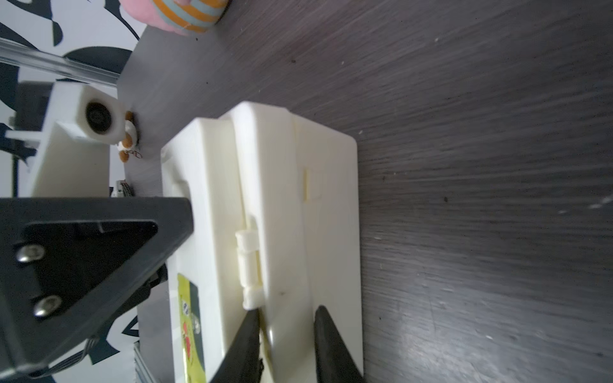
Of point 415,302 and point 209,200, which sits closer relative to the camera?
point 209,200

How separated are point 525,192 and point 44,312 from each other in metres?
0.206

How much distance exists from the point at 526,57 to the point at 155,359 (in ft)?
2.379

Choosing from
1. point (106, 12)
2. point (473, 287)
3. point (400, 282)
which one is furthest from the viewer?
point (106, 12)

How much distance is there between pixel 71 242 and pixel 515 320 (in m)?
0.202

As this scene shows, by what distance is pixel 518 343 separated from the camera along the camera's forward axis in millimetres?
97

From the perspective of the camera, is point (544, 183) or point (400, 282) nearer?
point (544, 183)

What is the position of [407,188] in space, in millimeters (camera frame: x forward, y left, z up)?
(124, -63, 2)

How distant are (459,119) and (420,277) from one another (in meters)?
0.081

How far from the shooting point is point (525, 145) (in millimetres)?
92

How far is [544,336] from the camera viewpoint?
0.091 metres

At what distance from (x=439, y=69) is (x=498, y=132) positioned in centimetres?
4.0

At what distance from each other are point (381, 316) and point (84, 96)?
22.3 centimetres

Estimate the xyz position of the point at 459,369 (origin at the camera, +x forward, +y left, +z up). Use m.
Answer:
(0.113, -0.085, -0.087)

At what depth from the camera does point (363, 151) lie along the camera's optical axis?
141 millimetres

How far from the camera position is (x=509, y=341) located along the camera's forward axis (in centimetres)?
9.9

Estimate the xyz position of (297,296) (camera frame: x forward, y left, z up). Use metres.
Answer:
(0.091, 0.001, -0.041)

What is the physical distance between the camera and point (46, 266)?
0.294ft

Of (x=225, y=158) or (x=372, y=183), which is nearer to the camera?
(x=225, y=158)

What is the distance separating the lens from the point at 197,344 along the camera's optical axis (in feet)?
0.351

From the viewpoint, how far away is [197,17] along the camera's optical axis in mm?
209

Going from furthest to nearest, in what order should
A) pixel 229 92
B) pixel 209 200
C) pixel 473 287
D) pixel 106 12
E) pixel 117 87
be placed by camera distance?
pixel 117 87 > pixel 106 12 > pixel 229 92 > pixel 473 287 > pixel 209 200

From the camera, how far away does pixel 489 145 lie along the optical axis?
0.099m
